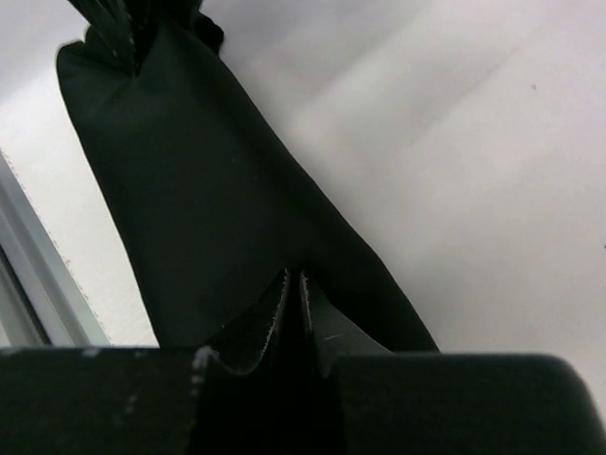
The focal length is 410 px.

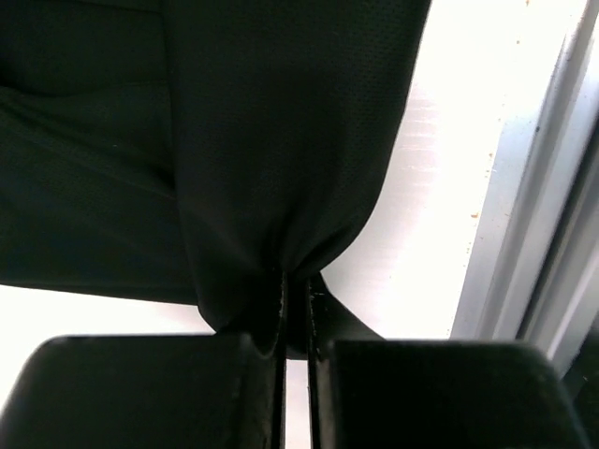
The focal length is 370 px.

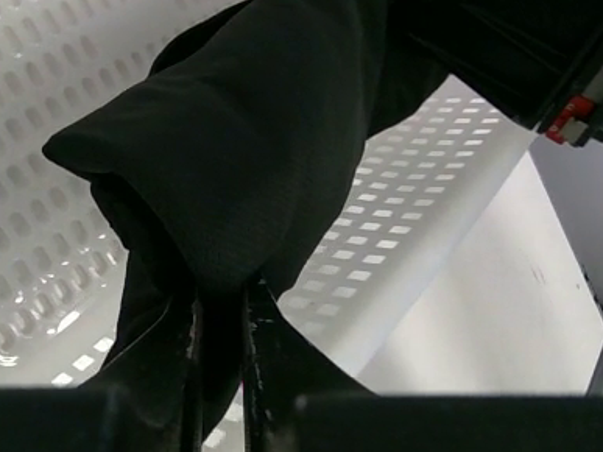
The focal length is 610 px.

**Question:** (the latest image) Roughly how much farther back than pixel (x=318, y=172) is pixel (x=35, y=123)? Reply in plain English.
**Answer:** Along the depth axis, pixel (x=35, y=123) lies beyond pixel (x=318, y=172) by 7.0cm.

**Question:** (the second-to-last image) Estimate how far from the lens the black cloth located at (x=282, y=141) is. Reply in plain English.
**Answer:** The estimated depth of the black cloth located at (x=282, y=141) from the camera is 11.6cm.

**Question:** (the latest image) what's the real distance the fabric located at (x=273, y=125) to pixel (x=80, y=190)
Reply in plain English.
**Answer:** Going straight from the fabric located at (x=273, y=125) to pixel (x=80, y=190) covers 12.7cm.

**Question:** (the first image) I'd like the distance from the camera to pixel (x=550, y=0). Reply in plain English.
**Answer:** The distance between the camera and pixel (x=550, y=0) comes out to 21.2cm.

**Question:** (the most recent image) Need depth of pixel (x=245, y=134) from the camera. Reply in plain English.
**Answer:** The camera sees pixel (x=245, y=134) at a depth of 13.9cm.

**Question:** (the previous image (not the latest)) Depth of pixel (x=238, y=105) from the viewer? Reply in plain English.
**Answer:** The z-distance from the camera to pixel (x=238, y=105) is 11.1cm.

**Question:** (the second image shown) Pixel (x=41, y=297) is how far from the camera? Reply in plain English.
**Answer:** Looking through the camera, pixel (x=41, y=297) is about 19.1cm away.

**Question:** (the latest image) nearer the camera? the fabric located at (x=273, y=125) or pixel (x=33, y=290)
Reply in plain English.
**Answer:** From the camera's viewpoint, the closer of the fabric located at (x=273, y=125) and pixel (x=33, y=290) is the fabric located at (x=273, y=125).

